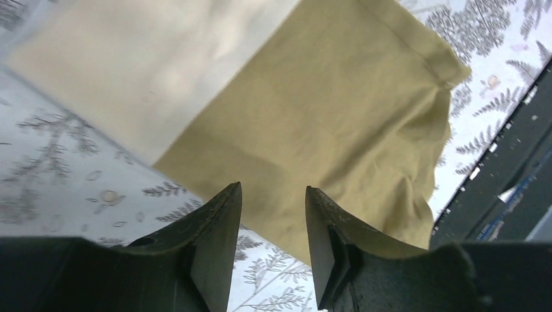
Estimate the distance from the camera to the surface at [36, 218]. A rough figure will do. around 0.15 m
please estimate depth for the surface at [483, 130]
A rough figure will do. around 0.22 m
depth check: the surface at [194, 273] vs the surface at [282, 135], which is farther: the surface at [282, 135]
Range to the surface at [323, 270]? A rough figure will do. around 0.10 m
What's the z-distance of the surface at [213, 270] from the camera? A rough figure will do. around 0.09 m
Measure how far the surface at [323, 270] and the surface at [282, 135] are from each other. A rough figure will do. around 0.09 m
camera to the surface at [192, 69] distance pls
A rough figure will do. around 0.15 m
